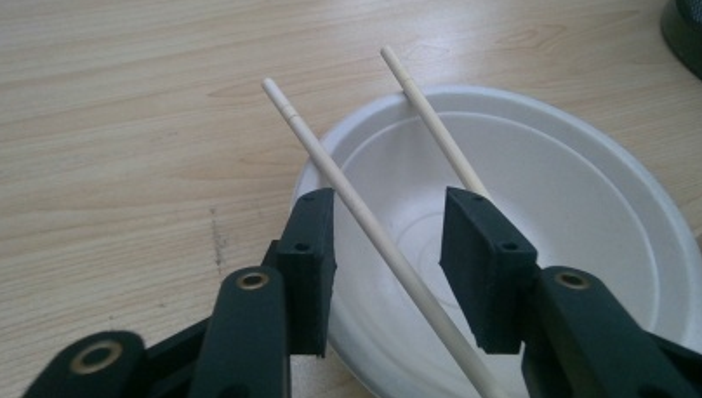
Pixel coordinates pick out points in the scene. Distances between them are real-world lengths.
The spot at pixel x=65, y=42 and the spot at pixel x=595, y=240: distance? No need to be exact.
32 cm
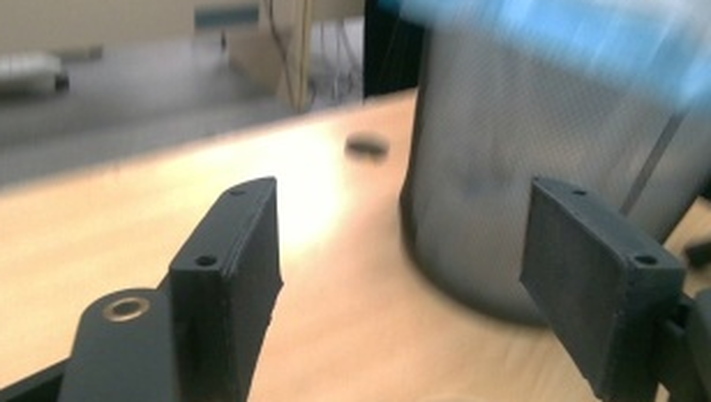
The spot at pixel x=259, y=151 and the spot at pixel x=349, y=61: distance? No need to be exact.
164 cm
